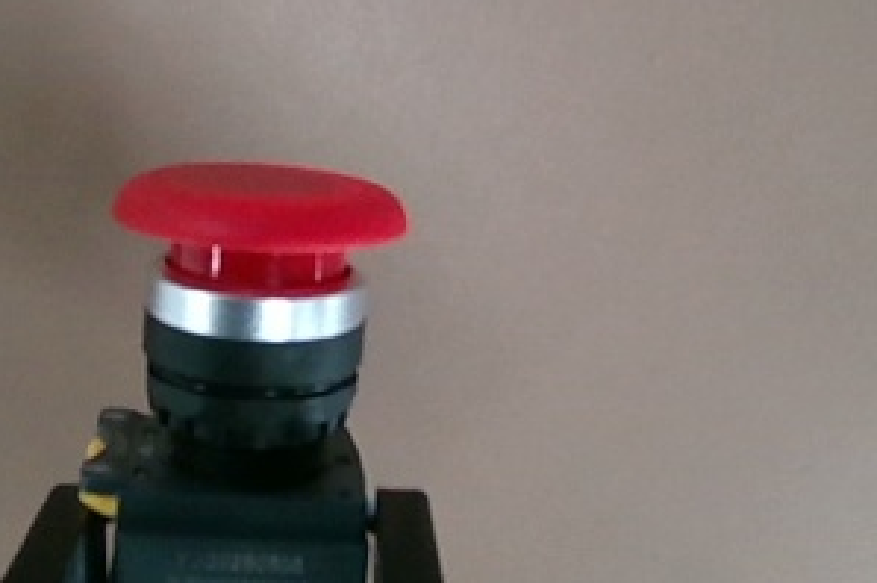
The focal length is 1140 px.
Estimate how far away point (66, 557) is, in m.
0.138
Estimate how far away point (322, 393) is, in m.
0.147
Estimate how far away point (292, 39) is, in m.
0.375
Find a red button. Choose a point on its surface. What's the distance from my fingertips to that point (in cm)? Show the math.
Where the fingertips would meet: pixel (244, 557), depth ≈ 16.4 cm
Red button: pixel (257, 228), depth ≈ 14.2 cm
Forward = object depth − fingertip depth = 14.2 − 16.4 = -2.2 cm
Right of the fingertips ≈ 0.3 cm
Down from the fingertips ≈ -4.9 cm
Distance = √(forward² + right² + down²) = √((-2.2)² + 0.3² + (-4.9)²) = 5.4 cm
